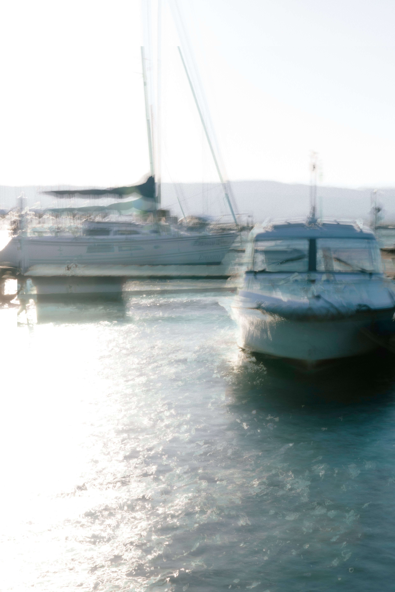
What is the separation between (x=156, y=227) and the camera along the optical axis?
112 ft

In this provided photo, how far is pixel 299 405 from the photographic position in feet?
28.4

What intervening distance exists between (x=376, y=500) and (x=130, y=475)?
8.37 ft

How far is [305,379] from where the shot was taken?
33.5ft

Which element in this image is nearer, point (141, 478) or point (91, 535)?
point (91, 535)

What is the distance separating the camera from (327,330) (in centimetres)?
995

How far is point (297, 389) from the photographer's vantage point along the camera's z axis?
957cm

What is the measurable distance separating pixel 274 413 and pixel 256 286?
349 cm

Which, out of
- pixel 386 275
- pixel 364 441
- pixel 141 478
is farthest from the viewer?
pixel 386 275

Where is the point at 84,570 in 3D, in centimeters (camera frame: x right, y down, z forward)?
(-86, 210, 430)

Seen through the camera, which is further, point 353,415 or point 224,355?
point 224,355

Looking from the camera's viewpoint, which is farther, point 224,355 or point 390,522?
point 224,355

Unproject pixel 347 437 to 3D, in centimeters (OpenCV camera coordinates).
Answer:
(195, 184, 734)

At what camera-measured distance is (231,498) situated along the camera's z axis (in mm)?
5555

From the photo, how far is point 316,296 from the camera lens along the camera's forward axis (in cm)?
992

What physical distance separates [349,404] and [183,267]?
2649cm

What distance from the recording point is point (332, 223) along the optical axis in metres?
11.7

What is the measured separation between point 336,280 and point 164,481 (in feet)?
20.1

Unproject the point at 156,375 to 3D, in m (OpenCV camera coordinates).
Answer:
(-0.77, 1.49, 10.51)

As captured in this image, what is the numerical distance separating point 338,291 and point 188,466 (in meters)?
5.23

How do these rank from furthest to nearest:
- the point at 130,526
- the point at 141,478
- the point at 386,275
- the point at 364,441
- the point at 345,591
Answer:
the point at 386,275 > the point at 364,441 > the point at 141,478 > the point at 130,526 > the point at 345,591

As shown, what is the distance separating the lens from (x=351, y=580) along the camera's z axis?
4.21 metres

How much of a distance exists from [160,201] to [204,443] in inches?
1026
